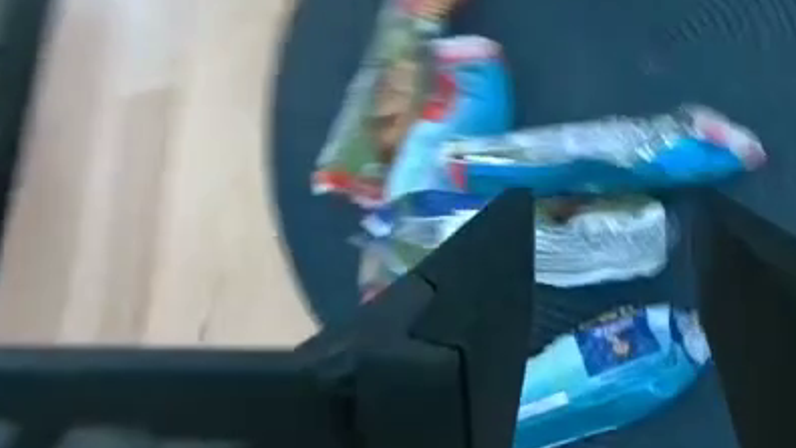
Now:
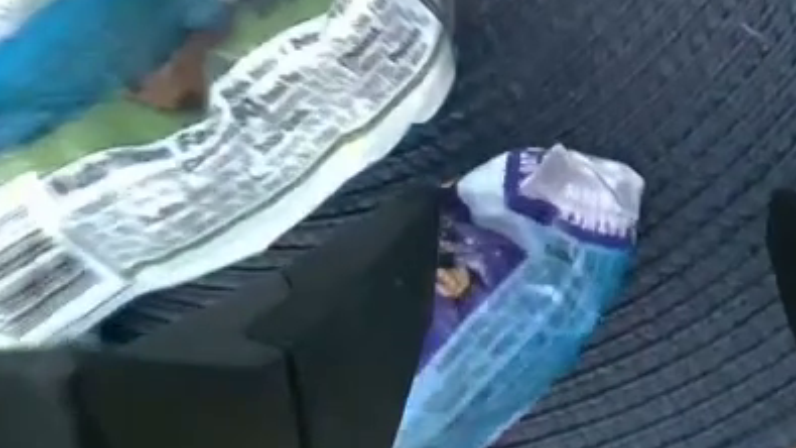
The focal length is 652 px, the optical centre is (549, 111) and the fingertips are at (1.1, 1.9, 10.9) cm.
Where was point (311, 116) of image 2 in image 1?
[604, 251]
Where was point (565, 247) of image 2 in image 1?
[677, 356]
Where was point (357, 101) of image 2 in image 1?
[624, 254]
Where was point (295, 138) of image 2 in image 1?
[594, 254]
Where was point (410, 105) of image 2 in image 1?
[642, 265]
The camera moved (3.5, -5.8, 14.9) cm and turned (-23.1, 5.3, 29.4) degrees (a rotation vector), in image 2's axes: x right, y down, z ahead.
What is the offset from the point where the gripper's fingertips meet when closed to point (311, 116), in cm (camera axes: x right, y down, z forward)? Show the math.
Match in image 1: (604, 251)
Lens distortion: small
Without the rotation = (604, 251) rotated by (23.1, -5.3, -29.4) degrees = (540, -34)
Shift in x = 540 - 311 = 229 px
Pixels from centre = 540 - 549 = -9 px
Depth = (focal length * move right - pixels from centre * move ahead) / shift = (652 * 3.5 - (-9) * 14.9) / 229 = (2282 - (-134.1)) / 229 = 2416.1 / 229 = 10.6 cm
Right of the camera = (x - centre x) * depth / focal length = (311 - 549) * 10.6 / 652 = -3.9 cm
Down from the camera = (y - centre y) * depth / focal length = (116 - 111) * 10.6 / 652 = 0.1 cm
Offset = (right, down, depth) - fingertips = (-3.9, 0.1, 10.6) - (1.1, 1.9, 10.9) = (-5.0, -1.8, -0.3) cm
Is that point where the fingertips would close? no
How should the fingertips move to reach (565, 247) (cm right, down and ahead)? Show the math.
Match in image 1: (677, 356)
Lens distortion: small
Without the rotation = (677, 356) rotated by (23.1, -5.3, -29.4) degrees = (645, 19)
Shift in y = 19 - 247 = -228 px
Pixels from centre = 19 - 111 = -92 px
Depth = (focal length * move down - pixels from centre * move ahead) / shift = (652 * (-5.8) - (-92) * 14.9) / (-228) = (-3781.6 - (-1370.8)) / (-228) = -2410.8 / (-228) = 10.6 cm
Right of the camera = (x - centre x) * depth / focal length = (565 - 549) * 10.6 / 652 = 0.3 cm
Down from the camera = (y - centre y) * depth / focal length = (247 - 111) * 10.6 / 652 = 2.2 cm
Offset = (right, down, depth) - fingertips = (0.3, 2.2, 10.6) - (1.1, 1.9, 10.9) = (-0.8, 0.3, -0.3) cm
Is that point where the fingertips would close? yes
